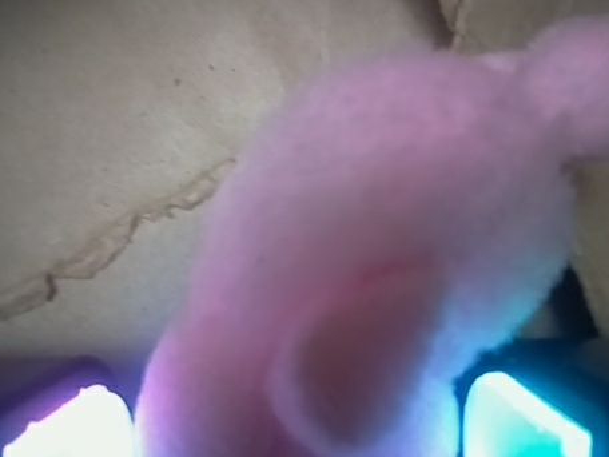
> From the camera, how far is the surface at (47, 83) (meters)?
0.083m
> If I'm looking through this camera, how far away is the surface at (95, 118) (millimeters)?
84mm
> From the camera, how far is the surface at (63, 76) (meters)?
0.083m
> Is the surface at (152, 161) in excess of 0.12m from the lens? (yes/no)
no
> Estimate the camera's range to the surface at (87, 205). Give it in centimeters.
8.3cm
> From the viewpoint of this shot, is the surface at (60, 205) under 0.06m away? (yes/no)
no
